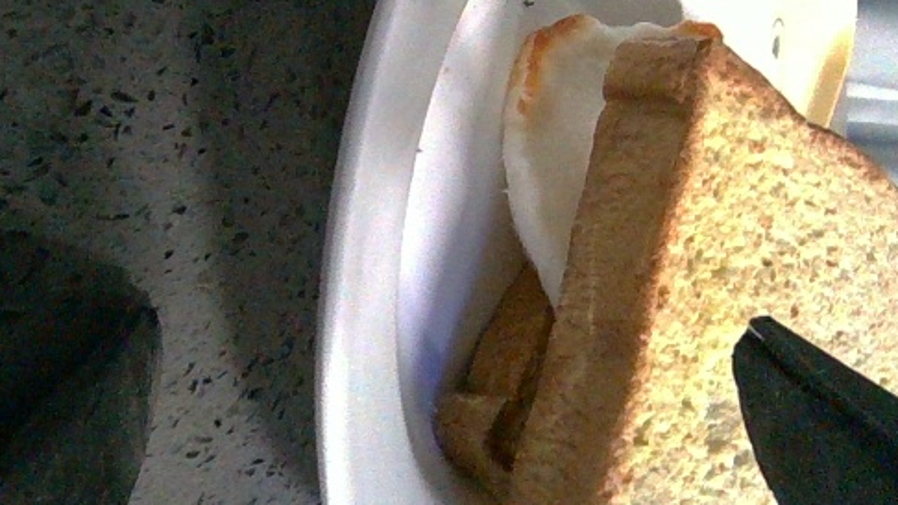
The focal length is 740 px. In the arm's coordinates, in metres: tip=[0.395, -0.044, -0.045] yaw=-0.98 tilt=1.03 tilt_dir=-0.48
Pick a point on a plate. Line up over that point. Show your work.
Plate: at (392, 191)
Going straight down, the gripper lands at: (274, 302)
Error right in the picture ~ -0.009 m (as if seen from straight overhead; perspective puts the point's pixel right of the landing spot)
Error up in the picture ~ 0.021 m
Picture right, in the arm's axes = (cos(yaw), sin(yaw)) = (cos(-0.98), sin(-0.98)) = (0.557, -0.830)
Picture up, in the arm's axes = (-sin(yaw), cos(yaw)) = (0.830, 0.557)
Move = error right * picture right + error up * picture up = -0.009 * (0.557, -0.830) + 0.021 * (0.830, 0.557) = (0.012, 0.019) m
Goal = tip + move = (0.395, -0.044) + (0.012, 0.019) = (0.407, -0.025) m
Length of the move = sqrt(0.012**2 + 0.019**2) = 0.022 m
Lined up already (within 0.02 m)? 0.022 >= 0.02, so no
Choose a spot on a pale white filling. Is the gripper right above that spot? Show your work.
Pale white filling: at (557, 137)
Going straight down, the gripper lands at: (274, 302)
Error right in the picture ~ 0.057 m
Error up in the picture ~ 0.026 m
Picture right, in the arm's axes = (cos(yaw), sin(yaw)) = (cos(-0.98), sin(-0.98)) = (0.557, -0.830)
Picture up, in the arm's axes = (-sin(yaw), cos(yaw)) = (0.830, 0.557)
Move = error right * picture right + error up * picture up = 0.057 * (0.557, -0.830) + 0.026 * (0.830, 0.557) = (0.053, -0.033) m
Goal = tip + move = (0.395, -0.044) + (0.053, -0.033) = (0.448, -0.077) m
Length of the move = sqrt(0.053**2 + (-0.033)**2) = 0.062 m
Lined up (within 0.02 m)? 0.062 >= 0.02, so no
